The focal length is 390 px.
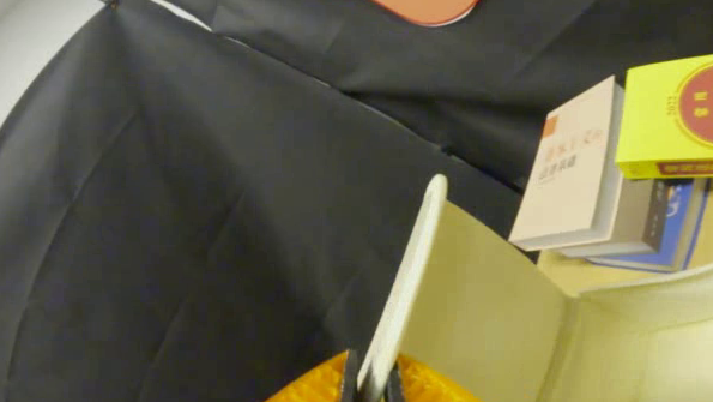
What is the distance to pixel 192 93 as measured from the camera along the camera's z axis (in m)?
0.932

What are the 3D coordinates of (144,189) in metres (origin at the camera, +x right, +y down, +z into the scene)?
(-0.514, -0.027, 0.833)

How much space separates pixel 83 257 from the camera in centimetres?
73.3

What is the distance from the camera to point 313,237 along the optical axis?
921mm

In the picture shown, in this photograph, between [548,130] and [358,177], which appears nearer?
[548,130]

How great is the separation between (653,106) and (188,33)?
1.142 metres

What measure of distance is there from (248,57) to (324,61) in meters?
0.224

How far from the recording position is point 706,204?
32.4cm

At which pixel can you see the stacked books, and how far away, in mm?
[646, 166], 357 mm

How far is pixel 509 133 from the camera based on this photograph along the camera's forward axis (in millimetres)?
855

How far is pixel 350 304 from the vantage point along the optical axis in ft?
2.983

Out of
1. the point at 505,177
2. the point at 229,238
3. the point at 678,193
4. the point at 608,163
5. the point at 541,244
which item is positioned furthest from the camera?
the point at 505,177

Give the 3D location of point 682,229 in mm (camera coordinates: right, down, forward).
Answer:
(378, 45, 329)

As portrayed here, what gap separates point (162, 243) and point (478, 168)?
837 millimetres

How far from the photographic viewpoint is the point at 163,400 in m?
0.704

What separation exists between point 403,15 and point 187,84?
603 millimetres

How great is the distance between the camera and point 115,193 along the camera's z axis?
0.806m

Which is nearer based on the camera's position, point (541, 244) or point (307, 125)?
point (541, 244)

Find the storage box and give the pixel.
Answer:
(681, 370)
